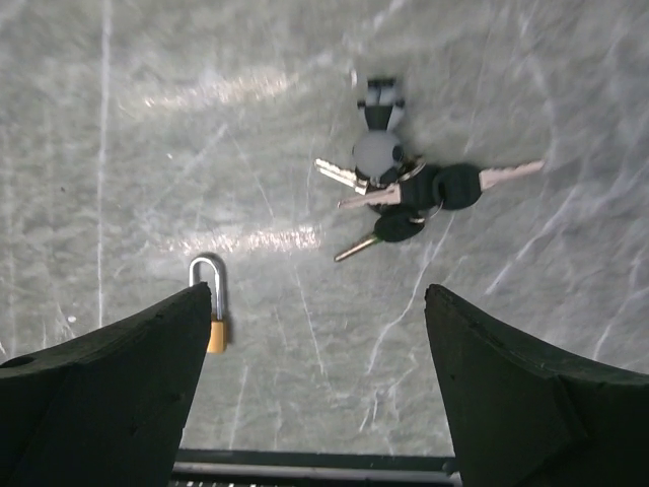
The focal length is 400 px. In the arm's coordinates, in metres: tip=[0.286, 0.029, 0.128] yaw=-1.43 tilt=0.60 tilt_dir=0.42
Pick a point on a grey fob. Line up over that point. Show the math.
Grey fob: pixel (377, 152)
Going straight down, the gripper lands at: (357, 218)
Offset right in the image: about 0.013 m
Offset up in the image: about 0.044 m
Image right, in the arm's axes = (cos(yaw), sin(yaw)) = (cos(-1.43), sin(-1.43)) = (0.140, -0.990)
Image up, in the arm's axes = (-sin(yaw), cos(yaw)) = (0.990, 0.140)
Move = offset right * image right + offset up * image up = 0.013 * (0.140, -0.990) + 0.044 * (0.990, 0.140) = (0.045, -0.007) m
Goal = tip + move = (0.286, 0.029) + (0.045, -0.007) = (0.331, 0.022) m
Length of the move = sqrt(0.045^2 + (-0.007)^2) = 0.046 m
Lined up already (within 0.02 m)? 0.046 >= 0.02, so no
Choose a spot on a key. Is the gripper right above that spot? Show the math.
Key: pixel (346, 177)
Going straight down, the gripper lands at: (357, 218)
Offset right in the image: about -0.007 m
Offset up in the image: about 0.027 m
Image right, in the arm's axes = (cos(yaw), sin(yaw)) = (cos(-1.43), sin(-1.43)) = (0.140, -0.990)
Image up, in the arm's axes = (-sin(yaw), cos(yaw)) = (0.990, 0.140)
Move = offset right * image right + offset up * image up = -0.007 * (0.140, -0.990) + 0.027 * (0.990, 0.140) = (0.026, 0.011) m
Goal = tip + move = (0.286, 0.029) + (0.026, 0.011) = (0.312, 0.040) m
Length of the move = sqrt(0.026^2 + 0.011^2) = 0.028 m
Lined up (within 0.02 m)? 0.028 >= 0.02, so no
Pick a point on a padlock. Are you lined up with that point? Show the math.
Padlock: pixel (206, 258)
Going straight down, the gripper lands at: (357, 218)
Offset right in the image: about -0.105 m
Offset up in the image: about -0.032 m
Image right, in the arm's axes = (cos(yaw), sin(yaw)) = (cos(-1.43), sin(-1.43)) = (0.140, -0.990)
Image up, in the arm's axes = (-sin(yaw), cos(yaw)) = (0.990, 0.140)
Move = offset right * image right + offset up * image up = -0.105 * (0.140, -0.990) + (-0.032) * (0.990, 0.140) = (-0.046, 0.099) m
Goal = tip + move = (0.286, 0.029) + (-0.046, 0.099) = (0.240, 0.128) m
Length of the move = sqrt((-0.046)^2 + 0.099^2) = 0.109 m
Lined up (within 0.02 m)? 0.109 >= 0.02, so no
